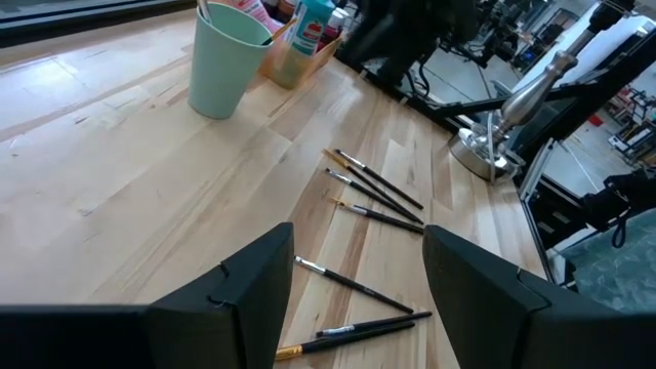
[request] What depth does the camera see the surface at (x=244, y=333) at? Round it.
[reply] about 6 cm
[request] distance from camera to the surface at (x=623, y=182)? Round it.
[reply] about 77 cm
[request] As seen in the photo, which lies farther from the camera: the surface at (x=433, y=343) or the surface at (x=372, y=182)?
[reply] the surface at (x=372, y=182)
[request] If I drew a straight line from the surface at (x=244, y=333) to the surface at (x=623, y=182), how long would it be? Round it.
[reply] about 99 cm
[request] Next: the surface at (x=268, y=207) or the surface at (x=610, y=45), which is closer to the camera?
[reply] the surface at (x=268, y=207)
[request] How far are the surface at (x=372, y=182) and the surface at (x=610, y=45) from each other? Round it.
[reply] about 56 cm
